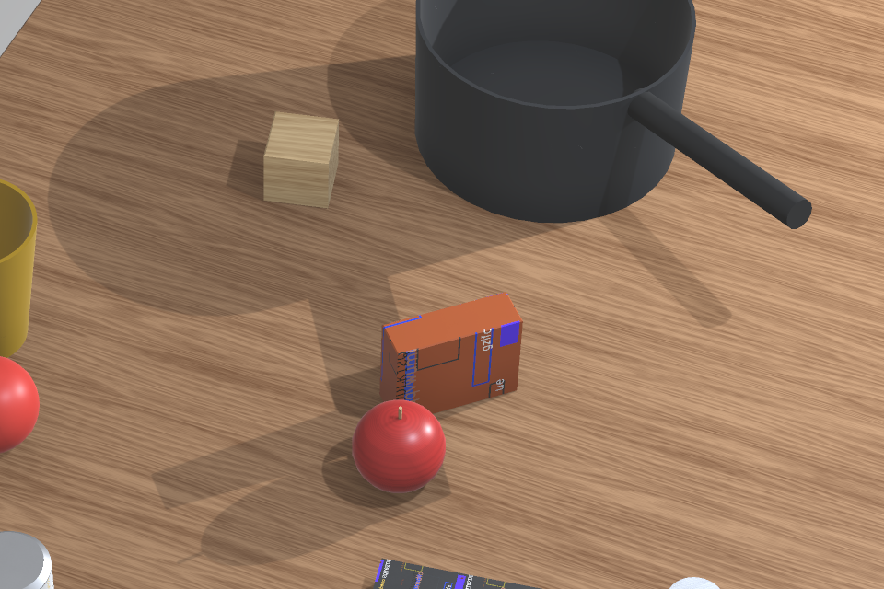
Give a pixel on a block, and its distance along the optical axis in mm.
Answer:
[301, 159], 2079 mm

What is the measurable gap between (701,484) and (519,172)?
0.273m

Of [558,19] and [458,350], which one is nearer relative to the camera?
[458,350]

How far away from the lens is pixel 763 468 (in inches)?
77.15

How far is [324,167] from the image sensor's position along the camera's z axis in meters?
2.080

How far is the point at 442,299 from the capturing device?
2054mm

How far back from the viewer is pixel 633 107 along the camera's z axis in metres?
2.036

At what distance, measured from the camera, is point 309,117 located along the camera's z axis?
210.8 cm

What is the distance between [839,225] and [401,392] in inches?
14.70

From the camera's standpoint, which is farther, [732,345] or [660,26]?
[660,26]

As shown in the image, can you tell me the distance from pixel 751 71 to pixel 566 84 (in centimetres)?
14.4

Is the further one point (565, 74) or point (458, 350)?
point (565, 74)

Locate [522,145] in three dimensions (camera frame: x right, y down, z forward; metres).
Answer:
(0.056, -0.104, 2.055)

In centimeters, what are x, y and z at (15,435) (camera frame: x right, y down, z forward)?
(-27.8, 9.2, 191.5)

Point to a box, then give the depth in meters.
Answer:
(452, 354), 1.944 meters

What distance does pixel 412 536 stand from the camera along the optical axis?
1.909m

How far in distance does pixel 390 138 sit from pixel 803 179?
304mm

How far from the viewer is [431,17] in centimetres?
214.8

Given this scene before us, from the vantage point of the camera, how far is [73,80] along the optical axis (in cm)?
219.3
